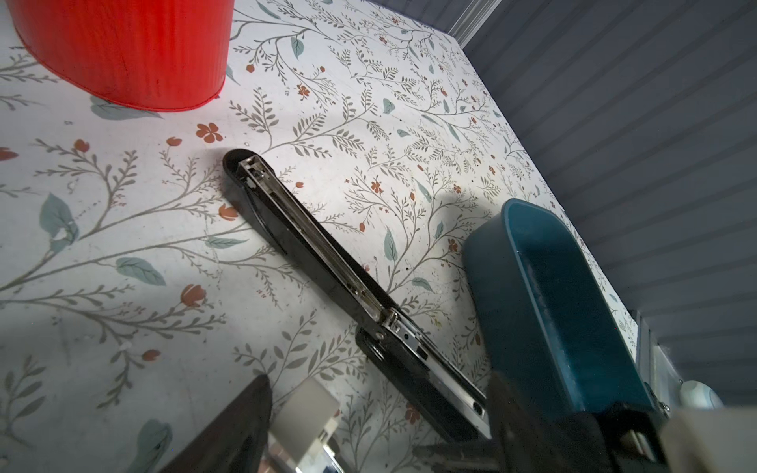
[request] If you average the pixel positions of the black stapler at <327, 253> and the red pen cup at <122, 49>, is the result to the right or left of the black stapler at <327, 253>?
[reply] left
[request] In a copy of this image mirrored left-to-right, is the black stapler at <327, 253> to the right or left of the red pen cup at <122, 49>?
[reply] left
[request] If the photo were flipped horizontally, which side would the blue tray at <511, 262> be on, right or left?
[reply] left
